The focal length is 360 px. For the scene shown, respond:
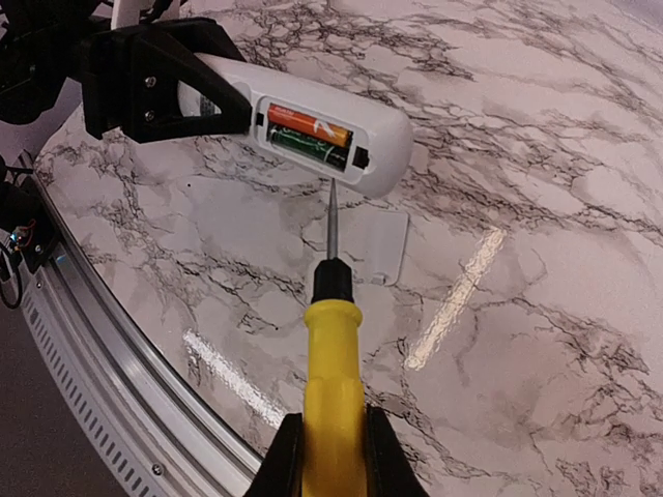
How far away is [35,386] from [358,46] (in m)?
0.543

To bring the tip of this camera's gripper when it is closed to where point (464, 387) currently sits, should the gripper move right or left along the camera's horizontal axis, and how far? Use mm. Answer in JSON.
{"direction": "right", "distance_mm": 94}

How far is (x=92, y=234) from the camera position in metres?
0.350

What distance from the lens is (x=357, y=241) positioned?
27.6cm

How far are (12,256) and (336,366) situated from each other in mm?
513

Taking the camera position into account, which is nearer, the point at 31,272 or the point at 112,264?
the point at 112,264

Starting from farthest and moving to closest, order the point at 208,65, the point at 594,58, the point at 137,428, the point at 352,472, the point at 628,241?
the point at 594,58 > the point at 137,428 > the point at 628,241 > the point at 208,65 > the point at 352,472

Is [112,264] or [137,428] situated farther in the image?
[112,264]

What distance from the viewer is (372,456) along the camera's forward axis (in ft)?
0.231

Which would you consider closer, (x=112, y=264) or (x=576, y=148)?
(x=576, y=148)

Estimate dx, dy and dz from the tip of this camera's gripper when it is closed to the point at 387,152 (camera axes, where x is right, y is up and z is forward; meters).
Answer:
(0.025, 0.091, 0.055)

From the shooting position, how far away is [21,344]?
0.323 meters

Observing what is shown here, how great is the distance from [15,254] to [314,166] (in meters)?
0.471

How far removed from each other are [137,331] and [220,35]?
255mm

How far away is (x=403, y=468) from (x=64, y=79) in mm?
329

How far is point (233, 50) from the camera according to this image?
18.8 cm

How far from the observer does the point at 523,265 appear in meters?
0.238

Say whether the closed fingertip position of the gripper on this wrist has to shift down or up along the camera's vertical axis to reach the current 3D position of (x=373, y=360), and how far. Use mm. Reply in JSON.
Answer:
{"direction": "down", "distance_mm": 29}

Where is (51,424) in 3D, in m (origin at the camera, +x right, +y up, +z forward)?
(-0.295, -0.193, 0.275)

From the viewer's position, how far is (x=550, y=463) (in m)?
0.181

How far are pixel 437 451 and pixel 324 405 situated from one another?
0.173 m

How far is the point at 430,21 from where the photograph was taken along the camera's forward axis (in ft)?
1.174

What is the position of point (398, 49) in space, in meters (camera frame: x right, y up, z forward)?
(0.082, 0.217, 0.348)

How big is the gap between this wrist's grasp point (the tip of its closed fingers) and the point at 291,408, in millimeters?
161

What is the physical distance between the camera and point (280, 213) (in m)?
0.301

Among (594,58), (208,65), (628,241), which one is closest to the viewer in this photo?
(208,65)

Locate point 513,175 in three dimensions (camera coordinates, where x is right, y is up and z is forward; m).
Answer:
(0.158, 0.059, 0.266)
